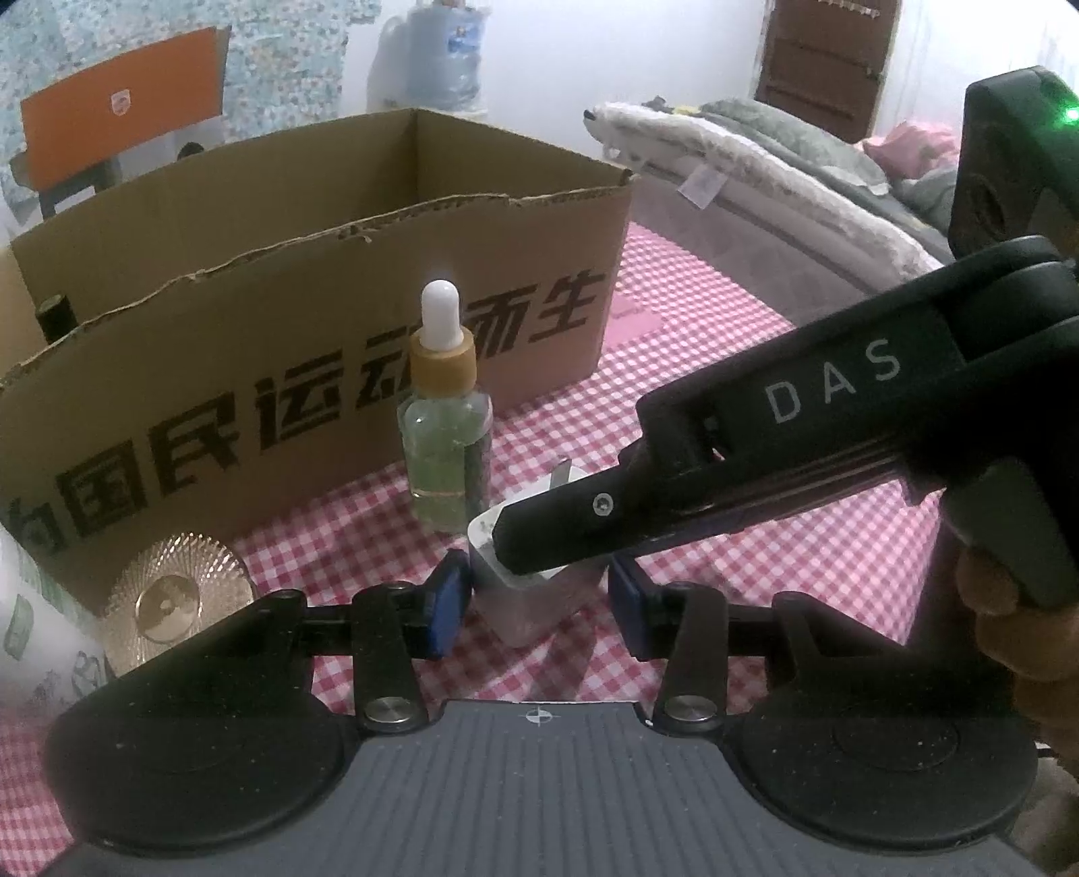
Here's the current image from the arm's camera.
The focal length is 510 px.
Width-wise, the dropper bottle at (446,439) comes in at three centimetres.
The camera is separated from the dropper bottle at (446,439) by fifteen centimetres.
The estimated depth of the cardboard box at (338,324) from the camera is fourteen centimetres.
